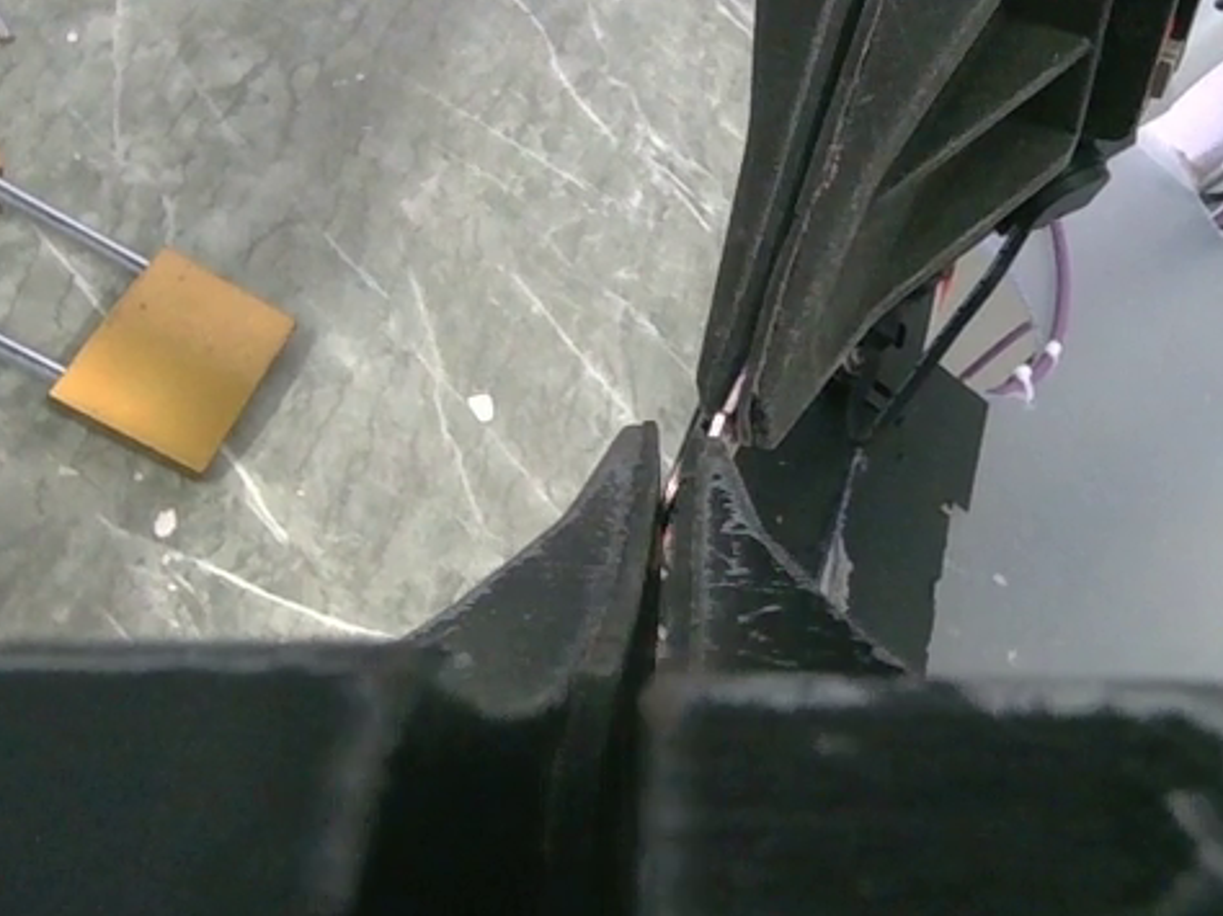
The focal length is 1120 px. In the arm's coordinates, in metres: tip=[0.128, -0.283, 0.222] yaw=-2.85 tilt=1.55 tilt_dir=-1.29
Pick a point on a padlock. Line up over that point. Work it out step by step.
Padlock: at (161, 375)
Where the gripper would land: (289, 805)
Gap right in the picture ≈ -0.065 m
Gap up in the picture ≈ 0.100 m
Picture right, in the arm's axes = (cos(yaw), sin(yaw)) = (cos(-2.85), sin(-2.85)) = (-0.958, -0.287)
Picture up, in the arm's axes = (-sin(yaw), cos(yaw)) = (0.287, -0.958)
Move = gap right × picture right + gap up × picture up = -0.065 × (-0.958, -0.287) + 0.100 × (0.287, -0.958) = (0.091, -0.077) m
Goal = tip + move = (0.128, -0.283) + (0.091, -0.077) = (0.219, -0.360) m
Length of the move = √(0.091² + (-0.077)²) = 0.119 m
Lined up before the move (within 0.02 m)? 0.119 ≥ 0.02, so no
